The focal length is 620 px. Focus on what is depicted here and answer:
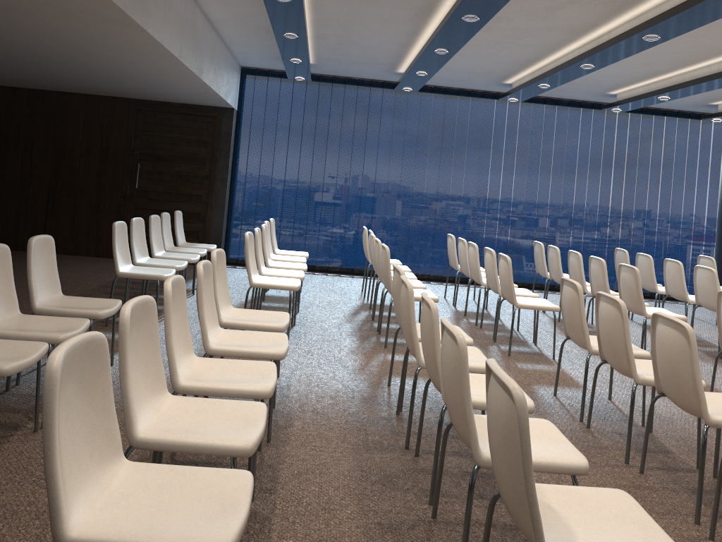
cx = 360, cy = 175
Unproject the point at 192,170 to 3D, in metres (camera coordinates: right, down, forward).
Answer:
(-2.59, -0.08, 9.53)

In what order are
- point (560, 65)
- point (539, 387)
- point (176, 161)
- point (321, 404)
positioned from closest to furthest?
point (321, 404), point (539, 387), point (560, 65), point (176, 161)

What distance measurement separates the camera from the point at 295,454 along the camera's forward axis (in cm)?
318

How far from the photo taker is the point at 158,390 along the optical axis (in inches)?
98.1

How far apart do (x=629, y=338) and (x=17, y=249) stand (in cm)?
886

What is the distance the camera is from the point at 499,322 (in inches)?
280

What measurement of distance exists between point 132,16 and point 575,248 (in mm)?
8003

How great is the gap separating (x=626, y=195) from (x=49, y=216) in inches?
359

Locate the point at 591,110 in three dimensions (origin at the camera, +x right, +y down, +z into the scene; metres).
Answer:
(3.79, -1.07, 10.18)

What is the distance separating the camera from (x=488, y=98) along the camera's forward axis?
1005 cm

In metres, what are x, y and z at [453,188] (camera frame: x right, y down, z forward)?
(1.48, 0.21, 9.97)

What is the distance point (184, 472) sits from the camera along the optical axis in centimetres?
191

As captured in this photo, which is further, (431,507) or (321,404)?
(321,404)

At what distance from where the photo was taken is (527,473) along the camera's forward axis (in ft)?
5.37

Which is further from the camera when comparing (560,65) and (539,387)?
(560,65)

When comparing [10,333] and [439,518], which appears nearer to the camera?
[439,518]

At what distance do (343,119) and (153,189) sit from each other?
10.3ft

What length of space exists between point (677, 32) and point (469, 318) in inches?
149

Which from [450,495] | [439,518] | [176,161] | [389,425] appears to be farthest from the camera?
[176,161]

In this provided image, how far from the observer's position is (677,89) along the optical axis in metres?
7.44

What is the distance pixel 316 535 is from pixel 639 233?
907 centimetres

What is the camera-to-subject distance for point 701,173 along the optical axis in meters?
10.2

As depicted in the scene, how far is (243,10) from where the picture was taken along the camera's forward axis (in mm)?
6507
